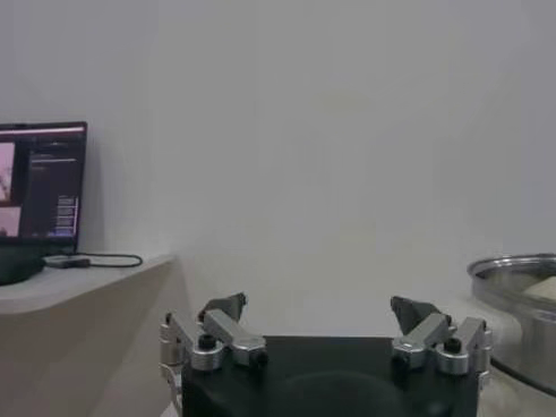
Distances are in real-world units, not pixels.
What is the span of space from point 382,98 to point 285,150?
7.70 inches

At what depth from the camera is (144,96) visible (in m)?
0.750

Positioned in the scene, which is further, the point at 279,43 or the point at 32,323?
the point at 32,323

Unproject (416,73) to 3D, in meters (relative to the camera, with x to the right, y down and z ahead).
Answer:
(0.243, -0.237, 0.636)

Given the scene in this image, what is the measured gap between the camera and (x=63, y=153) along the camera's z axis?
76.1 cm

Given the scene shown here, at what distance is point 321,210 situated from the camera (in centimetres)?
68.0

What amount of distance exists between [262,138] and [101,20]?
410 mm

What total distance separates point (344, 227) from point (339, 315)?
0.543 feet

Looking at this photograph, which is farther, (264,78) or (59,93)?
(59,93)

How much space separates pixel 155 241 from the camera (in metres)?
0.754

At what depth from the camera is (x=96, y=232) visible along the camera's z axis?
78.1cm

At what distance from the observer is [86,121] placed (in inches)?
30.69

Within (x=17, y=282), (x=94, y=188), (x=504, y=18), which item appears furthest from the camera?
(x=94, y=188)

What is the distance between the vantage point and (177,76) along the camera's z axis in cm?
73.4

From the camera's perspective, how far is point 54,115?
2.612 feet

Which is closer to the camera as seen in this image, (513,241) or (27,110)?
(513,241)

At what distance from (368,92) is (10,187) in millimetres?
720

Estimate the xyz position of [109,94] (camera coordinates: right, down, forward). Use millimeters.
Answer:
(-334, -226, 766)

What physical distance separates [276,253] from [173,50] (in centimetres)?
43.7

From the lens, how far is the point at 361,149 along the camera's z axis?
660mm

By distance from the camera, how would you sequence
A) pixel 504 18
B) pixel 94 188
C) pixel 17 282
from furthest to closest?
pixel 94 188 → pixel 504 18 → pixel 17 282

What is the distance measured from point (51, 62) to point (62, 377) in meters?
0.655

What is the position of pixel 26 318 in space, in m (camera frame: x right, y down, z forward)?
(-0.527, 0.233, 0.818)
